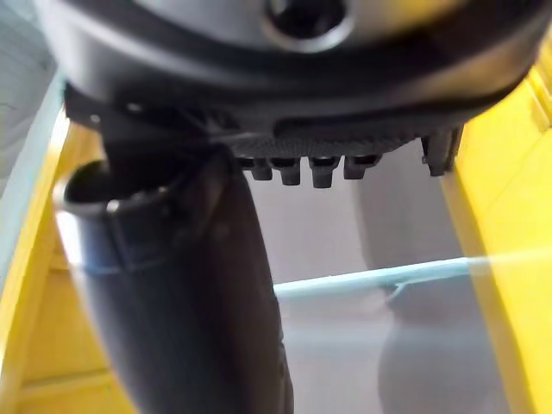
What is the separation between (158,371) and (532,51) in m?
0.104

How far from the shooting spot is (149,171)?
0.055m

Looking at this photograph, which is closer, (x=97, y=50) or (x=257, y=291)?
(x=97, y=50)

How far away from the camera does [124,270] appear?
0.160ft

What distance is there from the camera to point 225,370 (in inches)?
2.39

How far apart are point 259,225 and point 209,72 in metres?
0.042

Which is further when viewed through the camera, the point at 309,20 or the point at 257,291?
the point at 257,291

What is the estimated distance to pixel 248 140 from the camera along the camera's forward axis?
0.065 m

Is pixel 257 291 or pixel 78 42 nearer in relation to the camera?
pixel 78 42

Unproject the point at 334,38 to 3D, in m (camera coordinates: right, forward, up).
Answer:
(0.010, 0.048, 0.032)

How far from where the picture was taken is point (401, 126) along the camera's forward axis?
6.2cm

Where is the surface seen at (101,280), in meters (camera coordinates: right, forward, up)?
(-0.034, 0.050, -0.013)

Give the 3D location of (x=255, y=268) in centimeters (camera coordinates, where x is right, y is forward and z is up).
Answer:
(-0.7, 7.0, -1.5)

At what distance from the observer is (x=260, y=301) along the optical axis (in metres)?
0.071

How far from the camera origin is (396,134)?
65 mm

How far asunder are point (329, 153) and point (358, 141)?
0.077 ft

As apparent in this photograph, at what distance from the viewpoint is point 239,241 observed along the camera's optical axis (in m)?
0.064

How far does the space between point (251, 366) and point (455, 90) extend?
7.9cm

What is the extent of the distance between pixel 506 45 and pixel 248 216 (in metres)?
0.065

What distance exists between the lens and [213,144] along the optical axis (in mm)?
61

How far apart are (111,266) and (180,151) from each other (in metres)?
0.027
